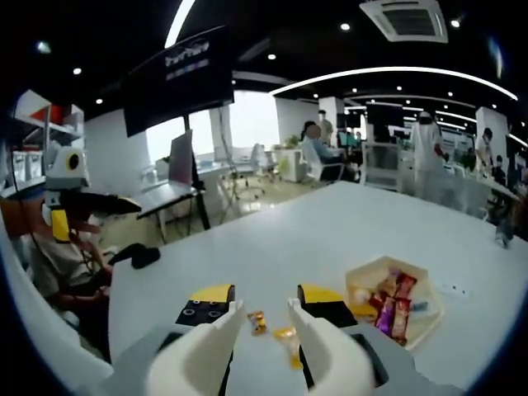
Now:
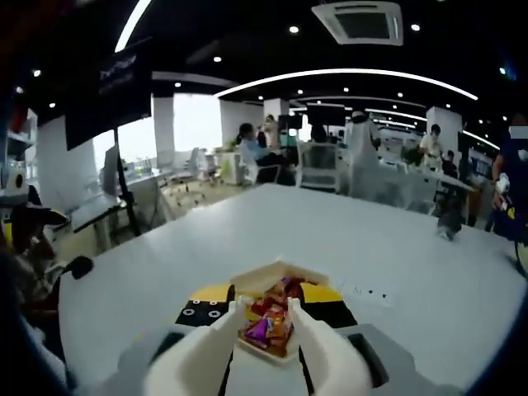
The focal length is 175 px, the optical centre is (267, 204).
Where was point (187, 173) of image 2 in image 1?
[248, 168]
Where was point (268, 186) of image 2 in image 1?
[342, 184]
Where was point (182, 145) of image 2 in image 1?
[238, 141]
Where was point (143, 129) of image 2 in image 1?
[201, 124]
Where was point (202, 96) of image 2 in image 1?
[257, 93]
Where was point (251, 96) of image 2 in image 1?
[306, 94]
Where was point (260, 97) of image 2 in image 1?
[315, 95]
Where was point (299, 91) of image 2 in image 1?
[354, 90]
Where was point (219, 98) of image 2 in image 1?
[275, 96]
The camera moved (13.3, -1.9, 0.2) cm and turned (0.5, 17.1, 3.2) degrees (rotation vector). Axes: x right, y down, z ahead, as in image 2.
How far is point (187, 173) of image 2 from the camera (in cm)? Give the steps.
Same point in image 1: (248, 168)
Lens distortion: too large to triangulate
Estimated depth ≈ 299.7 cm
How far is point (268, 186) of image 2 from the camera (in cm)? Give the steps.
Same point in image 1: (342, 184)
Lens distortion: too large to triangulate
Estimated depth ≈ 102.8 cm
